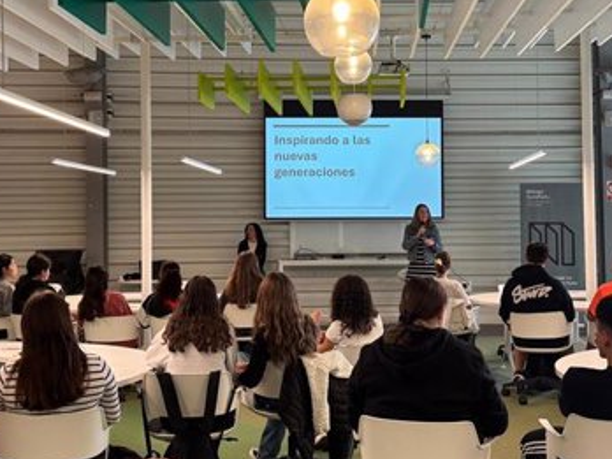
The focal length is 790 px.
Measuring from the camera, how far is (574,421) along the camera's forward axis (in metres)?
3.30

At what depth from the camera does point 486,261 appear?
40.4 ft

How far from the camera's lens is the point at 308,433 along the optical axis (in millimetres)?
4711

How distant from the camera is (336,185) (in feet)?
39.7

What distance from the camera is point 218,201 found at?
40.2 ft

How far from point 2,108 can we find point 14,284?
538cm

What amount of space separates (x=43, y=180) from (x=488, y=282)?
7057 millimetres

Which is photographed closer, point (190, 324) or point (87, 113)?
point (190, 324)

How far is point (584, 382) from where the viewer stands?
328cm

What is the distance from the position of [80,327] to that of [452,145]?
295 inches

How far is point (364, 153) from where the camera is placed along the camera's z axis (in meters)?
12.1

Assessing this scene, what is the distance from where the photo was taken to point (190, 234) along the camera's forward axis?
40.1 ft

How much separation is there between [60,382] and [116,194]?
8.89 m

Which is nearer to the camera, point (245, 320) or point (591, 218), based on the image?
point (245, 320)

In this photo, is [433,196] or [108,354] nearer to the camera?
[108,354]

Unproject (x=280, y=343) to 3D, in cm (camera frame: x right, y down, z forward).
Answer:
(-15, 67, 469)

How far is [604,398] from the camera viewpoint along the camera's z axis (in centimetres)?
323

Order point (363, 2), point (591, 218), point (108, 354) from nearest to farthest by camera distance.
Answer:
point (363, 2) → point (108, 354) → point (591, 218)

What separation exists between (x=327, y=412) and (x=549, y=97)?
9069 millimetres

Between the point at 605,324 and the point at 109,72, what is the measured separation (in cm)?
1017

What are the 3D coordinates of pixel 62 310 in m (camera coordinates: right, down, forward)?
(-1.10, 0.36, 3.58)

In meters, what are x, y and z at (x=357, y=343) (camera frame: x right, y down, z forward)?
(0.34, 0.74, 5.21)

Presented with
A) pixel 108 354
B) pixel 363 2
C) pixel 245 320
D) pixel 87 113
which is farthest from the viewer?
pixel 87 113
